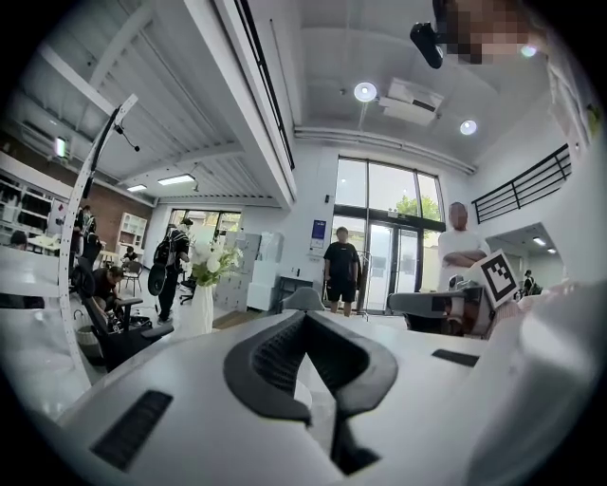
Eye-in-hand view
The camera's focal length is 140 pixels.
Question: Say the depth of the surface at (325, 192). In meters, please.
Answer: Around 3.563 meters.

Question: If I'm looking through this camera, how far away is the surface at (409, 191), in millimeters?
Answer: Close to 3623 millimeters.

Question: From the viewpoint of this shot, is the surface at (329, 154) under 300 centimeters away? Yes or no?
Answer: no

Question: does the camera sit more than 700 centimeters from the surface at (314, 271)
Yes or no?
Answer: no

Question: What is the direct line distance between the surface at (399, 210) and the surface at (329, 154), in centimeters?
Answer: Estimated: 257.1 centimeters.

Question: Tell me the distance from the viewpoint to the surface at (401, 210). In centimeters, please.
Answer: That's 353.8 centimeters.

